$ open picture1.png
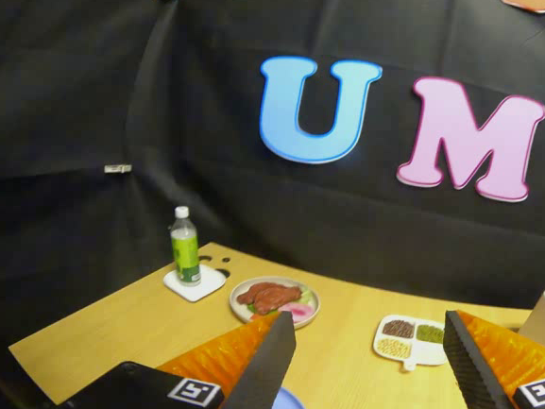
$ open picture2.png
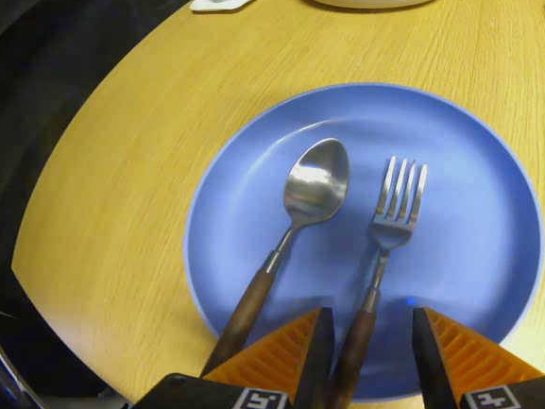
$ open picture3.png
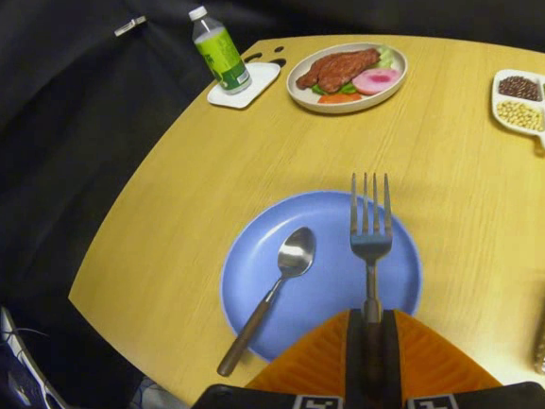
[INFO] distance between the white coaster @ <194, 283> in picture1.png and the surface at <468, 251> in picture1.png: 0.758 metres
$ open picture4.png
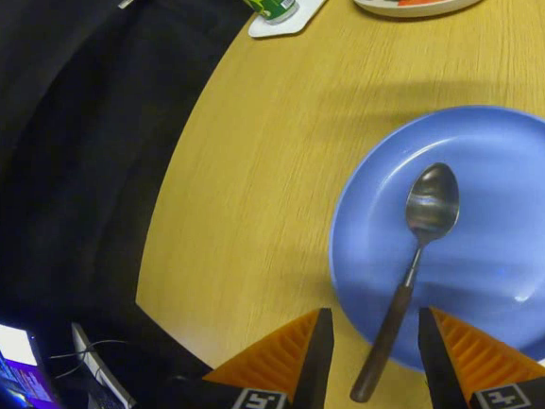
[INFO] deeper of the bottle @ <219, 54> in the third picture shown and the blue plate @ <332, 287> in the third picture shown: the bottle
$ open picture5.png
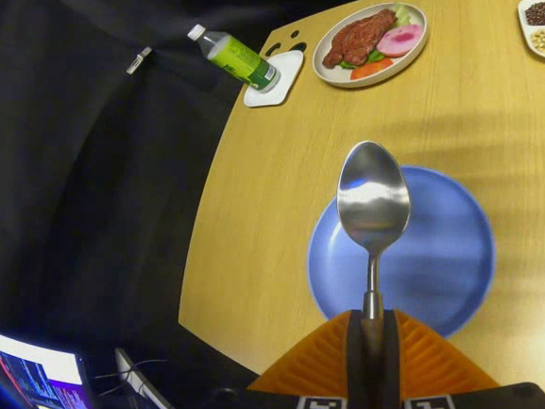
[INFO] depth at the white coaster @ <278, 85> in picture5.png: 0.589 metres
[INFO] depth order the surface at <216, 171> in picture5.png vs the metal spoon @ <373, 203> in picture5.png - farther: the surface at <216, 171> in picture5.png
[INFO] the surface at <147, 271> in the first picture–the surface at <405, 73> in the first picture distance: 1.288 metres
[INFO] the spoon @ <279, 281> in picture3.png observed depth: 0.324 metres
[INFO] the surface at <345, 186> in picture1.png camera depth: 0.842 metres
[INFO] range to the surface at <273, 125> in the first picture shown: 0.889 metres
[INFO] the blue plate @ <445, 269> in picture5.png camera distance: 0.257 metres
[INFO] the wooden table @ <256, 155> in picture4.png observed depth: 0.364 metres
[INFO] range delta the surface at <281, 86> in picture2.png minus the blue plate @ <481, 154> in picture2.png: 0.109 metres
